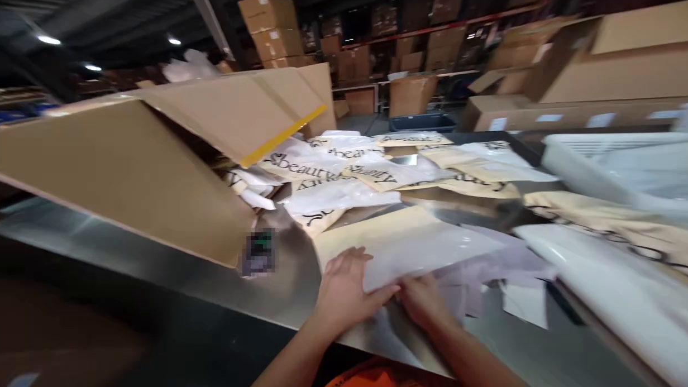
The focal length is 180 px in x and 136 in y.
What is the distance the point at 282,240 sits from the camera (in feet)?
2.14

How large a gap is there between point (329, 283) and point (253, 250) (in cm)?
32.2

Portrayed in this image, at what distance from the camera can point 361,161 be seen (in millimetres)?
830

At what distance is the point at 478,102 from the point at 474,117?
216 millimetres

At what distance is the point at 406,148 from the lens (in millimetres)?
912

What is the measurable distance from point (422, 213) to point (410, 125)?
1.30 m

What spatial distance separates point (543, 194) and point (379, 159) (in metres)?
0.53

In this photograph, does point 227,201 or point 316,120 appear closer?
point 227,201

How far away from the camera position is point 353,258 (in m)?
0.30

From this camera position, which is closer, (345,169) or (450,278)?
(450,278)

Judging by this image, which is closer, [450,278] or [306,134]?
[450,278]

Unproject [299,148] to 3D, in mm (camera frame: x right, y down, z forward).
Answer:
(-204, -271, 775)

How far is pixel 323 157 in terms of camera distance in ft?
2.66

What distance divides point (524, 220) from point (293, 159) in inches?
31.68

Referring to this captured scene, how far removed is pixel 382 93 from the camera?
11.875 ft

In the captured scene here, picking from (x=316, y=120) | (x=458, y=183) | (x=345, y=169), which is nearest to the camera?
(x=458, y=183)

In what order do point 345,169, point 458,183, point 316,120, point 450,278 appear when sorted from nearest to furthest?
point 450,278, point 458,183, point 345,169, point 316,120

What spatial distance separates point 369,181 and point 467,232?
12.39 inches

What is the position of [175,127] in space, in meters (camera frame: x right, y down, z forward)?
(-0.351, -0.181, 0.335)

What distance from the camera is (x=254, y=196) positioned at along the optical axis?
53.6 centimetres

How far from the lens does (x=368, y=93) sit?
11.860 feet

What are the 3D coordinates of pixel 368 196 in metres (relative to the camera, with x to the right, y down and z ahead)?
(0.076, 0.011, 0.568)

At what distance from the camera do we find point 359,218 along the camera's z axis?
586mm
